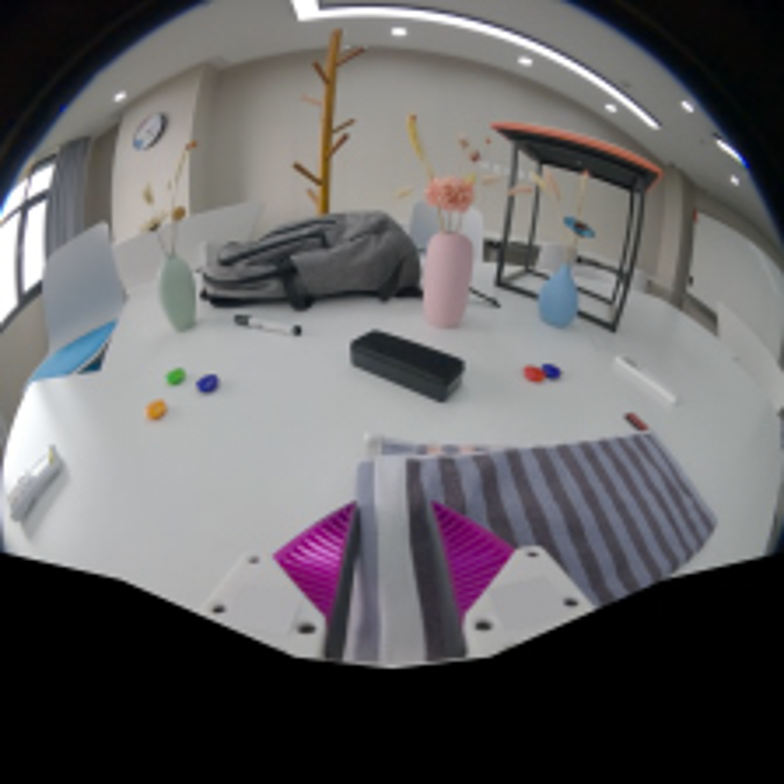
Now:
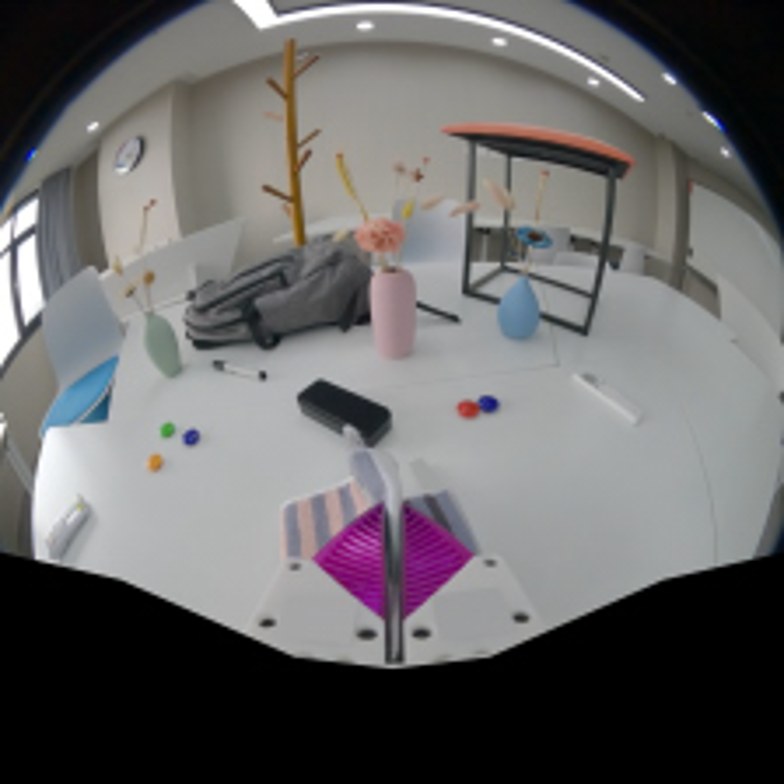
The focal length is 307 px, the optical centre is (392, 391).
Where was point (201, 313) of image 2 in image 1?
[226, 265]
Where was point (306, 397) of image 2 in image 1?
[362, 344]
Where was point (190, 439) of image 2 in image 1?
[206, 386]
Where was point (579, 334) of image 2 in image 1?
[608, 330]
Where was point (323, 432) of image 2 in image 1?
[380, 383]
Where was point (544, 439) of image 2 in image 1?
[606, 407]
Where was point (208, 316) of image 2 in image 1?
[234, 269]
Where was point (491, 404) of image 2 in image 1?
[553, 372]
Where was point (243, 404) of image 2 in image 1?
[274, 354]
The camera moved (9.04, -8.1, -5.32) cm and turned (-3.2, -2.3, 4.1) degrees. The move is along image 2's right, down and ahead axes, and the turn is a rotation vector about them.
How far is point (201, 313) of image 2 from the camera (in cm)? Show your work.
In image 1: (226, 265)
Lens distortion: too large to triangulate
Depth by eye: about 55.2 cm
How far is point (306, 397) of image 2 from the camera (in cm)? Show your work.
In image 1: (362, 344)
Lens distortion: small
Corrected for the turn = (362, 344) rotated by (3.2, 2.3, -4.1) degrees = (370, 328)
Parallax in y = 328 - 397 = -69 px
Pixels from centre = 328 - 391 = -63 px
Depth = (focal length * move down - pixels from centre * move ahead) / parallax = (307 * (-8.1) - (-63) * (-5.32)) / (-69) = (-2486.7 - 335.16) / (-69) = -2821.86 / (-69) = 40.9 cm
